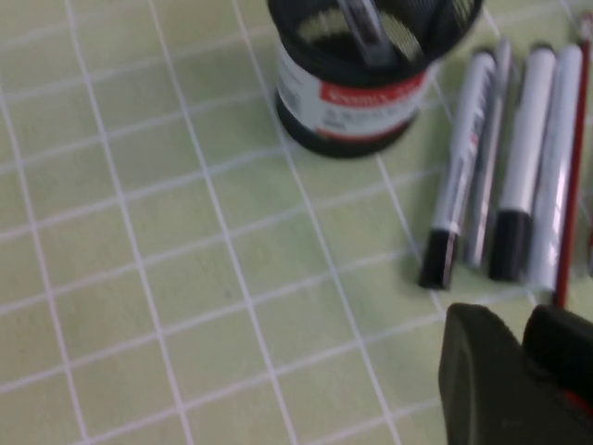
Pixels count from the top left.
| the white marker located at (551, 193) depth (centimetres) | 29 |
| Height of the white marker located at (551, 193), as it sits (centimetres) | 2 |
